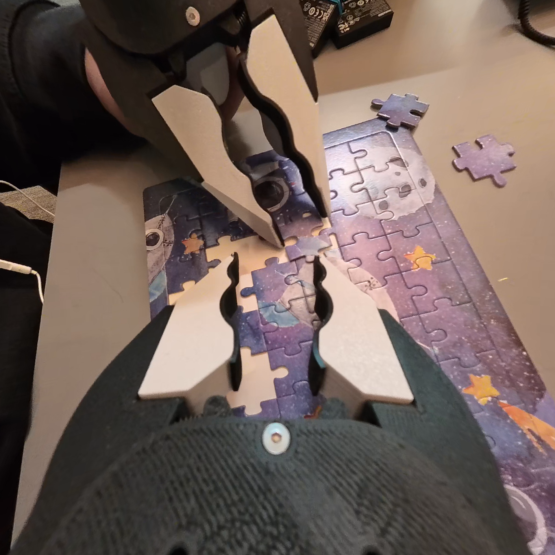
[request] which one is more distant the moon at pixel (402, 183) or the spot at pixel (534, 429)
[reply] moon at pixel (402, 183)
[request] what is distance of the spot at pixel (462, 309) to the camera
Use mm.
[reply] 136
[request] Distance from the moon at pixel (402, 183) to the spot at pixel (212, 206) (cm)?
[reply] 14.0
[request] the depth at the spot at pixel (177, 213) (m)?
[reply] 0.185
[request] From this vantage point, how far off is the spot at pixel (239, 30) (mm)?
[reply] 108
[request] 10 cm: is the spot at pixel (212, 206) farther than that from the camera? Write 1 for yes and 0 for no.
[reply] 1
